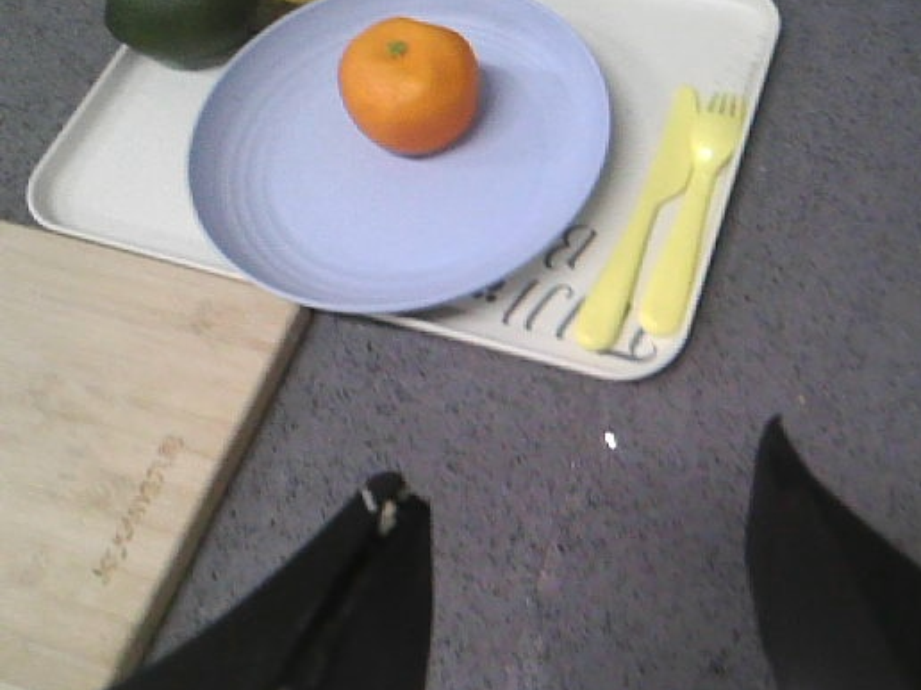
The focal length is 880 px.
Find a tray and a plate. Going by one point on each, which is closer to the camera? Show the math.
Tray: pixel (661, 29), depth: about 52.8 cm
Plate: pixel (343, 225), depth: about 48.0 cm
Depths: 48.0 < 52.8
Answer: plate
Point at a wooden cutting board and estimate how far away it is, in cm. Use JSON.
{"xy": [140, 364], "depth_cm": 43.9}
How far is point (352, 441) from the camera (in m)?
0.42
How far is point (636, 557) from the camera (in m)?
0.39
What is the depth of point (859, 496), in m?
0.40
